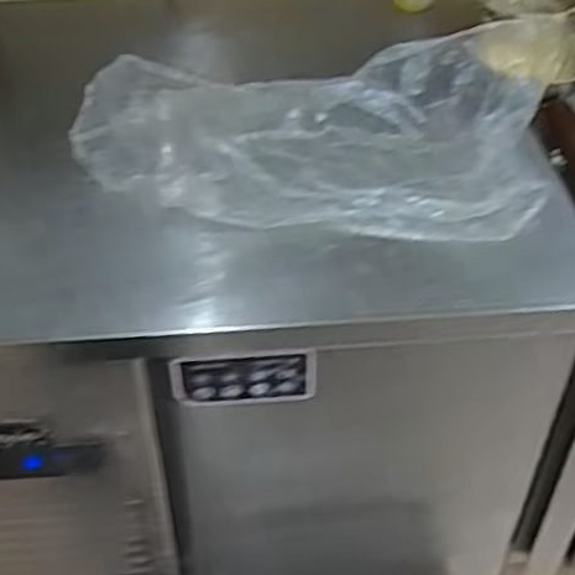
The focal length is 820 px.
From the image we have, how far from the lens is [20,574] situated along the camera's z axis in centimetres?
119.8

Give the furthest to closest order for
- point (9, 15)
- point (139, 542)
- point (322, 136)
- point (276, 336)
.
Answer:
point (9, 15) → point (139, 542) → point (322, 136) → point (276, 336)

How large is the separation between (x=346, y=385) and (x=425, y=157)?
0.316 meters

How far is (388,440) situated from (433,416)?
6.7cm

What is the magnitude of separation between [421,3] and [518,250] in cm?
59.2

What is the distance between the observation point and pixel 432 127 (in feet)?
3.437

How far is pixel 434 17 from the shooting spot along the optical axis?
1.325 metres

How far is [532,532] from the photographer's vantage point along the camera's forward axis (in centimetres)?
128.2

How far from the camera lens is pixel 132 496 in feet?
3.538

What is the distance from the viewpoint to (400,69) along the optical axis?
1050 mm

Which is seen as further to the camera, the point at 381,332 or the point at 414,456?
the point at 414,456

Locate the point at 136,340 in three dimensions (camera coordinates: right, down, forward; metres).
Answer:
(-0.157, 0.055, 0.854)

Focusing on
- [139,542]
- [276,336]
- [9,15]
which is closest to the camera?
[276,336]

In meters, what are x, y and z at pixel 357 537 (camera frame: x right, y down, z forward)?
(0.097, 0.344, 1.166)

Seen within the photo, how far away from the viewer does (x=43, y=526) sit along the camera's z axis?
1.115 metres

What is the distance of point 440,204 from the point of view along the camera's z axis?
93.6cm

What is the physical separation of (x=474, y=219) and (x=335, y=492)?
40.9 centimetres

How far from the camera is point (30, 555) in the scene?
1166mm

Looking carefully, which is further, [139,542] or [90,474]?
[139,542]

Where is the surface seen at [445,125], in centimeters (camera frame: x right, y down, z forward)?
(20.4, -20.9, 104.7)

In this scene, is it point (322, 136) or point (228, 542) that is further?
point (228, 542)

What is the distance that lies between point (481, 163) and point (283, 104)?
27.7cm

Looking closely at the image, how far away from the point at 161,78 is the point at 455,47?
1.354 feet
